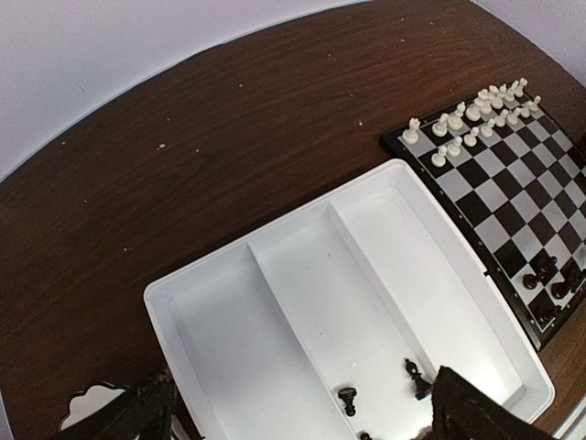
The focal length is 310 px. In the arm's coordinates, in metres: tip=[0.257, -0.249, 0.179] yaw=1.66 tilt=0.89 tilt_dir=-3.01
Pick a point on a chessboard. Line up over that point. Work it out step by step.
Chessboard: pixel (511, 192)
Going straight down, the gripper lands at: (313, 379)
Error right in the image ≈ 0.221 m
Error up in the image ≈ 0.173 m
Image right, in the arm's axes = (cos(yaw), sin(yaw)) = (cos(1.66), sin(1.66)) = (-0.089, 0.996)
Image up, in the arm's axes = (-sin(yaw), cos(yaw)) = (-0.996, -0.089)
Move = error right × image right + error up × image up = 0.221 × (-0.089, 0.996) + 0.173 × (-0.996, -0.089) = (-0.192, 0.205) m
Goal = tip + move = (0.257, -0.249) + (-0.192, 0.205) = (0.065, -0.044) m
Distance to move = √((-0.192)² + 0.205²) = 0.281 m
Lined up to begin with (within 0.02 m)? 0.281 ≥ 0.02, so no
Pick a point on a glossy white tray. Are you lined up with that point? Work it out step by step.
Glossy white tray: pixel (361, 281)
Going straight down, the gripper lands at: (313, 379)
Error right in the image ≈ 0.043 m
Error up in the image ≈ 0.087 m
Image right, in the arm's axes = (cos(yaw), sin(yaw)) = (cos(1.66), sin(1.66)) = (-0.089, 0.996)
Image up, in the arm's axes = (-sin(yaw), cos(yaw)) = (-0.996, -0.089)
Move = error right × image right + error up × image up = 0.043 × (-0.089, 0.996) + 0.087 × (-0.996, -0.089) = (-0.090, 0.035) m
Goal = tip + move = (0.257, -0.249) + (-0.090, 0.035) = (0.167, -0.214) m
Distance to move = √((-0.090)² + 0.035²) = 0.097 m
Lined up (within 0.02 m)? 0.097 ≥ 0.02, so no
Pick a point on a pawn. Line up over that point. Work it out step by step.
Pawn: pixel (440, 127)
Going straight down, the gripper lands at: (313, 379)
Error right in the image ≈ 0.148 m
Error up in the image ≈ 0.251 m
Image right, in the arm's axes = (cos(yaw), sin(yaw)) = (cos(1.66), sin(1.66)) = (-0.089, 0.996)
Image up, in the arm's axes = (-sin(yaw), cos(yaw)) = (-0.996, -0.089)
Move = error right × image right + error up × image up = 0.148 × (-0.089, 0.996) + 0.251 × (-0.996, -0.089) = (-0.263, 0.125) m
Goal = tip + move = (0.257, -0.249) + (-0.263, 0.125) = (-0.006, -0.124) m
Distance to move = √((-0.263)² + 0.125²) = 0.291 m
Lined up to begin with (within 0.02 m)? 0.291 ≥ 0.02, so no
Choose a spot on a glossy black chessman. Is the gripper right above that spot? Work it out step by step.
Glossy black chessman: pixel (422, 385)
Going straight down, the gripper lands at: (313, 379)
Error right in the image ≈ 0.091 m
Error up in the image ≈ -0.010 m
Image right, in the arm's axes = (cos(yaw), sin(yaw)) = (cos(1.66), sin(1.66)) = (-0.089, 0.996)
Image up, in the arm's axes = (-sin(yaw), cos(yaw)) = (-0.996, -0.089)
Move = error right × image right + error up × image up = 0.091 × (-0.089, 0.996) + (-0.010) × (-0.996, -0.089) = (0.002, 0.092) m
Goal = tip + move = (0.257, -0.249) + (0.002, 0.092) = (0.259, -0.157) m
Distance to move = √(0.002² + 0.092²) = 0.092 m
Lined up (within 0.02 m)? 0.092 ≥ 0.02, so no
